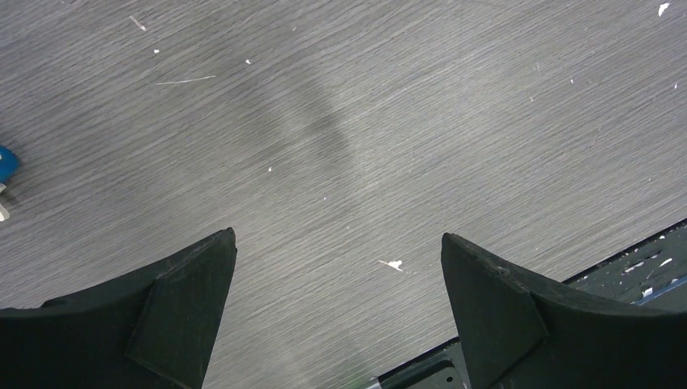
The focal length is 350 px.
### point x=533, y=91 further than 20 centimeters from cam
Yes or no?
yes

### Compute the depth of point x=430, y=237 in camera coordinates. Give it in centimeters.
28.8 centimeters

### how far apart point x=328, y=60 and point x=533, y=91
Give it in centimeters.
15.8 centimeters

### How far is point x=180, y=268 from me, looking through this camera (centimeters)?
9.8 centimeters

